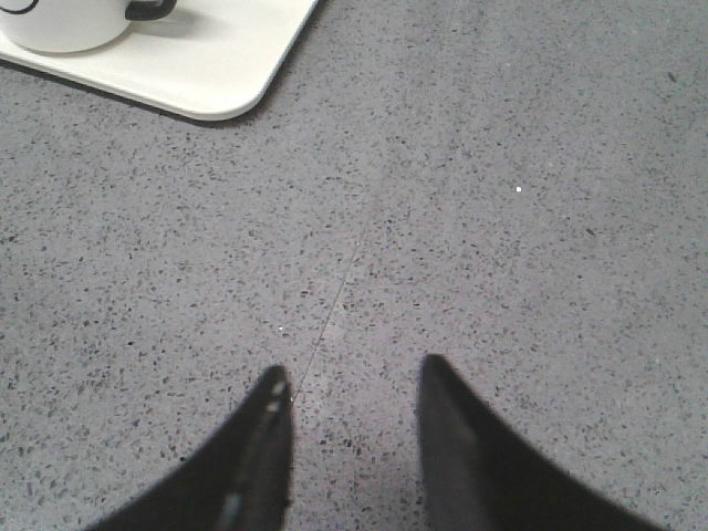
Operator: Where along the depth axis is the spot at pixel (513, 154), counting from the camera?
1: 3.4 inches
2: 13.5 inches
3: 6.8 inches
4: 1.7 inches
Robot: 2: 13.5 inches
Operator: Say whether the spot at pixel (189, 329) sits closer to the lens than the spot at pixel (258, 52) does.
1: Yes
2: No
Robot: 1: Yes
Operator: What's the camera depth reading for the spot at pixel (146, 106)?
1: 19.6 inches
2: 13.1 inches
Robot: 2: 13.1 inches
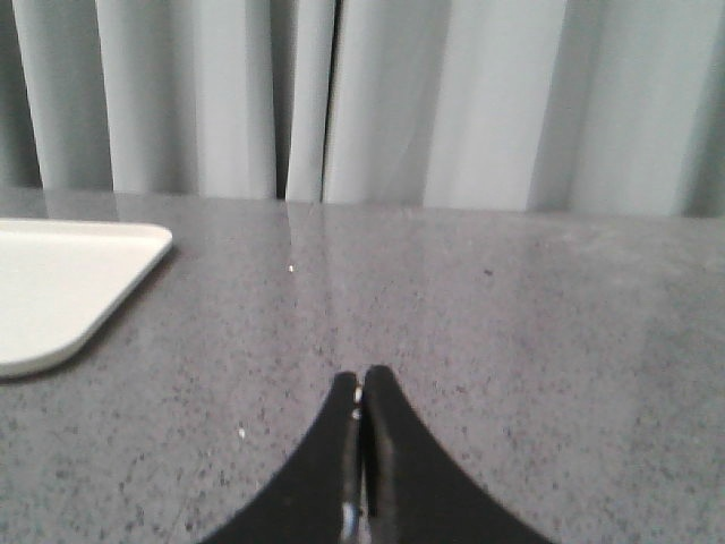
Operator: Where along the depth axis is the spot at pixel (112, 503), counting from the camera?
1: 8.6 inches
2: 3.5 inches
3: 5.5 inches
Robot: 1: 8.6 inches
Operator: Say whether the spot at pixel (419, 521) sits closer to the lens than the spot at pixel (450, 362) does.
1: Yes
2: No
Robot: 1: Yes
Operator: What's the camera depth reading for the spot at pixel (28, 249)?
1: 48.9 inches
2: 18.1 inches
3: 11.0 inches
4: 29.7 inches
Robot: 2: 18.1 inches
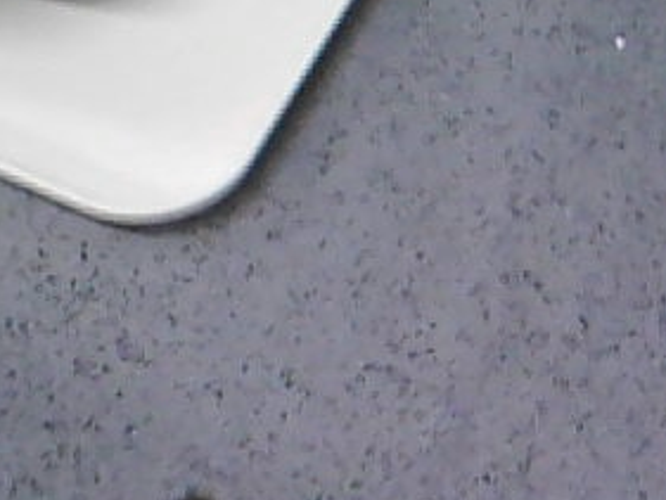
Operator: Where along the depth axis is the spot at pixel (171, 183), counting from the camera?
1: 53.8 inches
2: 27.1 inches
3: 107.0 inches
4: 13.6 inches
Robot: 4: 13.6 inches
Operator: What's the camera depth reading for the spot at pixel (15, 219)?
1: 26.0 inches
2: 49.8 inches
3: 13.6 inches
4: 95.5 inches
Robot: 3: 13.6 inches
